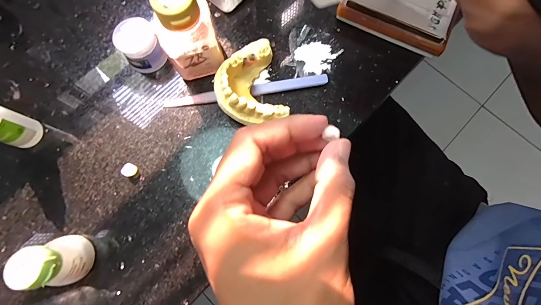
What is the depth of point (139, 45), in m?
0.21
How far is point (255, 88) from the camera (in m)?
0.23
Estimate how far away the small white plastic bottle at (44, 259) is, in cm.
18.2
